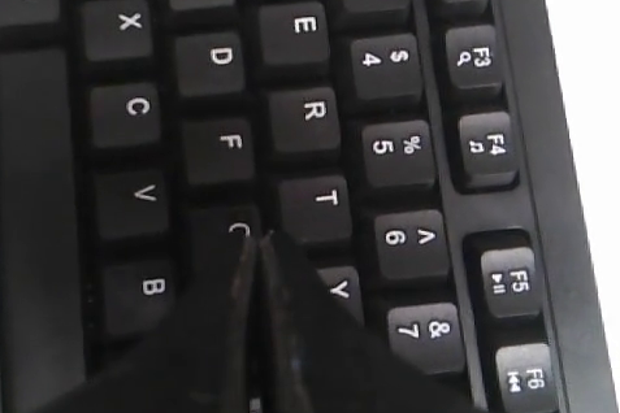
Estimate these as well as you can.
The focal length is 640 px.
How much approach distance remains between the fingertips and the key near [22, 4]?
About 3.8 centimeters.

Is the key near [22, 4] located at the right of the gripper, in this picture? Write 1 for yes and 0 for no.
0

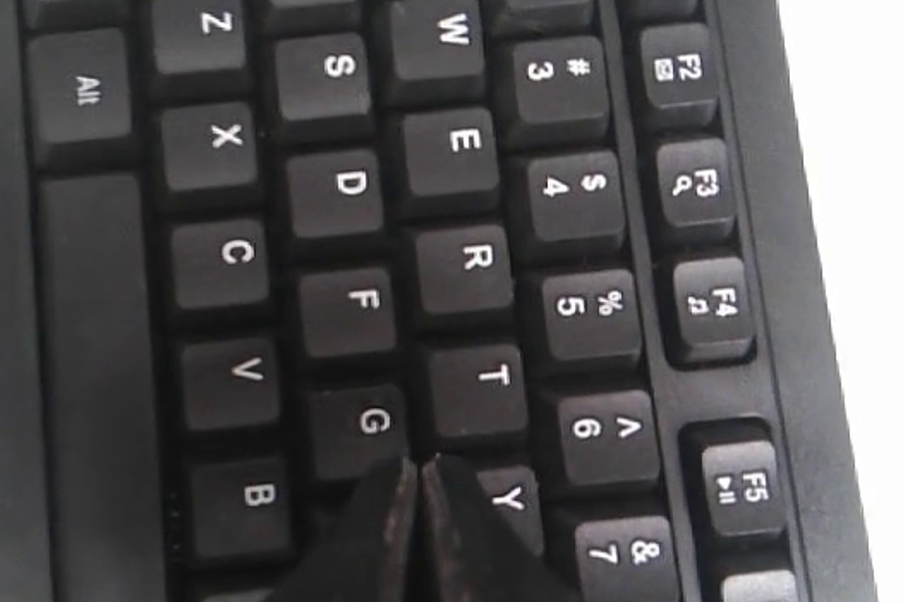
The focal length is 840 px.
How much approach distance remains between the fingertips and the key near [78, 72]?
About 3.9 centimeters.

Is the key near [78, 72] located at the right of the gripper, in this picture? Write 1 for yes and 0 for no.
0

